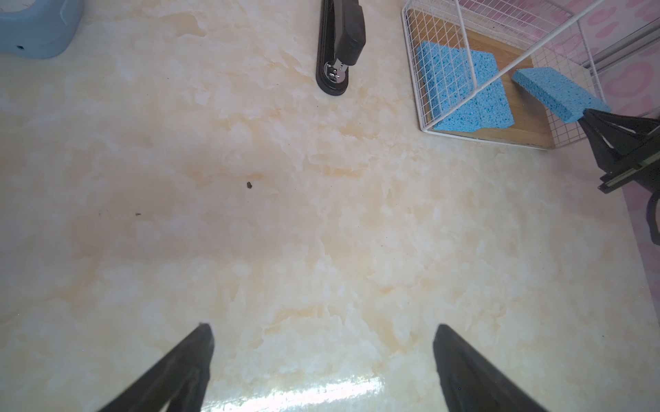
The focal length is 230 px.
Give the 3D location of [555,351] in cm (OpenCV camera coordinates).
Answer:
(33.1, 19.3, 32.7)

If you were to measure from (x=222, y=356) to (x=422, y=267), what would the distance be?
0.750 ft

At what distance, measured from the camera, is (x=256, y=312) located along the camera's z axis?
21.1cm

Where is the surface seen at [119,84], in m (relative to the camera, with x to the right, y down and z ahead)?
(-0.185, -0.104, 0.211)

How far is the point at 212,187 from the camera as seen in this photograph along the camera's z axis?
8.65 inches

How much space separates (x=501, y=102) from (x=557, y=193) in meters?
0.20

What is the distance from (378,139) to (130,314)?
299 mm

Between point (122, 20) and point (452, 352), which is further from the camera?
point (122, 20)

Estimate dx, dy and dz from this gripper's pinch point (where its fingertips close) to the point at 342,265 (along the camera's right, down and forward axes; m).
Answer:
(0.023, 0.009, 0.153)

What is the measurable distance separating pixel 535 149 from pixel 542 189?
0.07 meters

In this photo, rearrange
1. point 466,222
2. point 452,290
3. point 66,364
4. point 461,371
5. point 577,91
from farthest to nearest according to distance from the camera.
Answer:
1. point 577,91
2. point 466,222
3. point 452,290
4. point 66,364
5. point 461,371

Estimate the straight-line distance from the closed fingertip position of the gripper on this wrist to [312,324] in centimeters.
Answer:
14.3

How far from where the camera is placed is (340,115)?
28.6 cm

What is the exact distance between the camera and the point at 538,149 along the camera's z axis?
41.8 centimetres

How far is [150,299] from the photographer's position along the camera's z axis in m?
0.19

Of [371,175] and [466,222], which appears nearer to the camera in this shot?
[371,175]

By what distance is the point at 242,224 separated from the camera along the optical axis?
0.728 ft

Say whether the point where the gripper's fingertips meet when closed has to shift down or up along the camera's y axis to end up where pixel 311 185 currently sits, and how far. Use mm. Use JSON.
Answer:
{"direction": "up", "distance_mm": 72}

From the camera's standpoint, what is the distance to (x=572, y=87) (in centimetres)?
38.4

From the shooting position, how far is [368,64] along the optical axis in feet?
1.05

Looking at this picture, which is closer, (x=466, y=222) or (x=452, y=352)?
(x=452, y=352)

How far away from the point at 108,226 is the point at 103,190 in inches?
1.14

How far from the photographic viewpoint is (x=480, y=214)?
0.33 metres

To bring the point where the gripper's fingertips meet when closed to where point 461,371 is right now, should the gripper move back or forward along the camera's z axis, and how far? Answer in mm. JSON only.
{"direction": "back", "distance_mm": 18}

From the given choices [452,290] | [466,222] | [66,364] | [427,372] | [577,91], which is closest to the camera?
[66,364]

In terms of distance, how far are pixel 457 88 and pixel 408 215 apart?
0.19 metres

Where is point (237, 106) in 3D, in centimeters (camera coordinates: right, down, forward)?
(-8.9, -9.7, 24.4)
